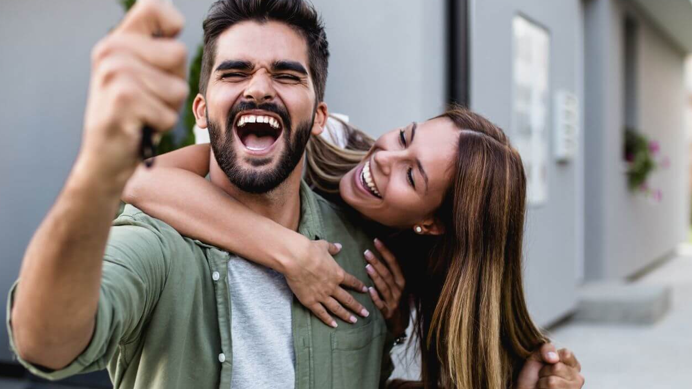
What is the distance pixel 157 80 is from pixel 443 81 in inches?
158

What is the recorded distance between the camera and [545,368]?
1815mm

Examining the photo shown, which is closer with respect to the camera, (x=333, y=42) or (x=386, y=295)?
(x=386, y=295)

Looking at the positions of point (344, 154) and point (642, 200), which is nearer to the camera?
point (344, 154)

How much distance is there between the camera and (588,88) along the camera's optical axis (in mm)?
8390

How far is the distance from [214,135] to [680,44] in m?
12.7

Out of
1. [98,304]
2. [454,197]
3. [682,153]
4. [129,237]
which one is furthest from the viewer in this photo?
[682,153]

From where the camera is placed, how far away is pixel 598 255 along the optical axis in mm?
8592

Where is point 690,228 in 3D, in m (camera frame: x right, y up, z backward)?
(7.89, -0.78, -20.47)

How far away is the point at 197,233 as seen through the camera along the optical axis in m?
1.66

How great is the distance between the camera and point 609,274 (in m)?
8.71

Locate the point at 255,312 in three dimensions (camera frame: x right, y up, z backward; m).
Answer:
(-0.17, -0.22, -1.66)

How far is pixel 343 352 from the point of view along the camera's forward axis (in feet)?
5.59

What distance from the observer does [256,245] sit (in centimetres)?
167

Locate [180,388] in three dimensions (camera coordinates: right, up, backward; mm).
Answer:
(-285, -334, -1503)

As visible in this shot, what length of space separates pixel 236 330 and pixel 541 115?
5258 mm

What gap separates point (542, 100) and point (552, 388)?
504cm

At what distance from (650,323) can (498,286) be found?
6.00 metres

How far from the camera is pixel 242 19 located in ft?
5.44

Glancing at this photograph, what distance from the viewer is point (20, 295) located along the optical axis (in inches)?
42.7

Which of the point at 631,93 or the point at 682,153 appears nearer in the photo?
the point at 631,93

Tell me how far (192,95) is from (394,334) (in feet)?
8.68

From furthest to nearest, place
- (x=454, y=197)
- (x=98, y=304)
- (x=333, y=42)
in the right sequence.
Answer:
(x=333, y=42), (x=454, y=197), (x=98, y=304)
